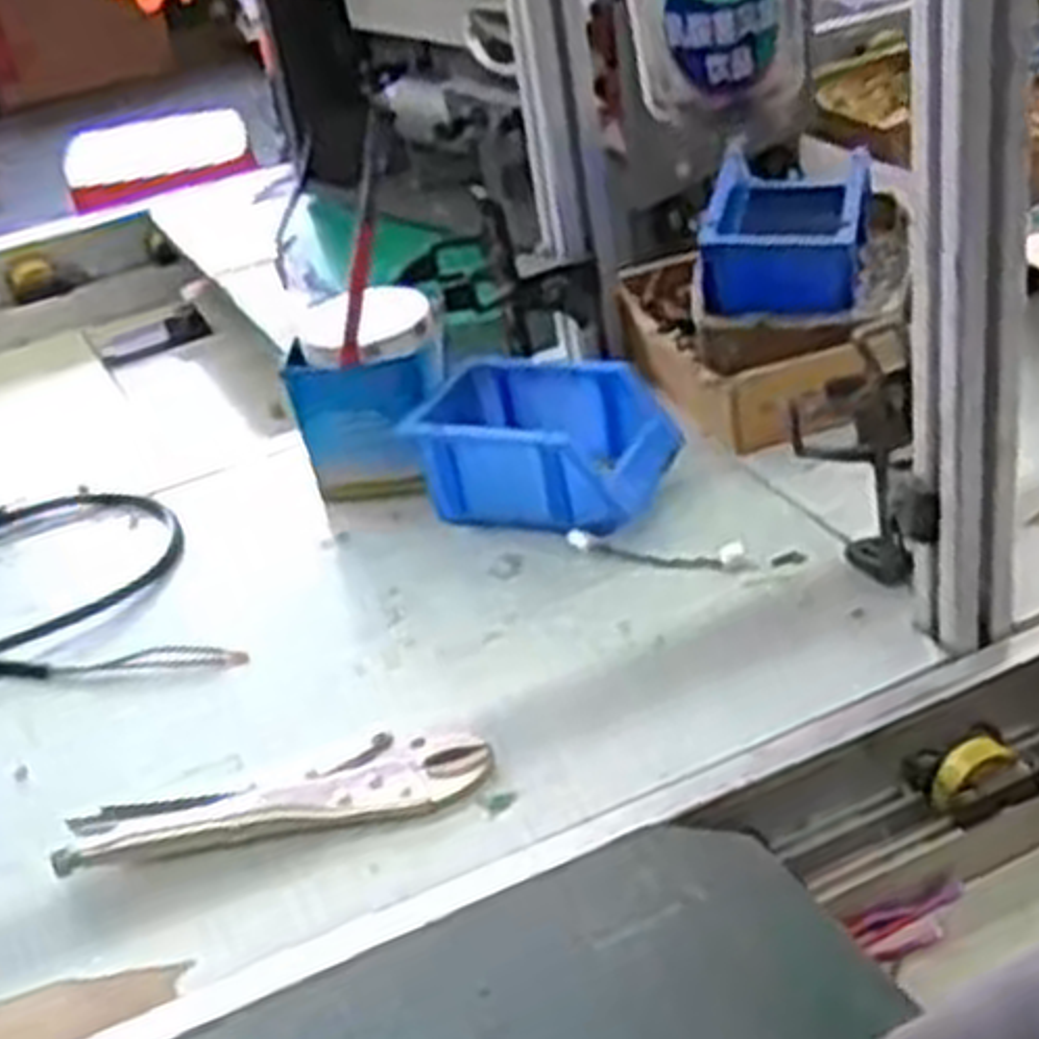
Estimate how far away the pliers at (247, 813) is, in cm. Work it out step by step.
Edges: (73, 833), (495, 757)
Physical size across the view: about 21.9 cm
Apparent size = sqrt((495 - 73)^2 + (833 - 757)^2) = 429 px
Focal length: about 1560 px
Distance from the camera = focal length * physical size / apparent size = 1560 * 21.9 / 429 = 79.6 cm
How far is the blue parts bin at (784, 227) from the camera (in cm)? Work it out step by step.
Edges: (697, 233), (868, 233)
Physical size across the view: about 11.9 cm
Apparent size = 868 - 697 = 171 px
Distance from the camera = focal length * physical size / apparent size = 1560 * 11.9 / 171 = 108.6 cm
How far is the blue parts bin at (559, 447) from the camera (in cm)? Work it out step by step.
Edges: (403, 434), (682, 443)
Physical size across the view: about 18.3 cm
Apparent size = sqrt((682 - 403)^2 + (443 - 434)^2) = 279 px
Distance from the camera = focal length * physical size / apparent size = 1560 * 18.3 / 279 = 102.3 cm
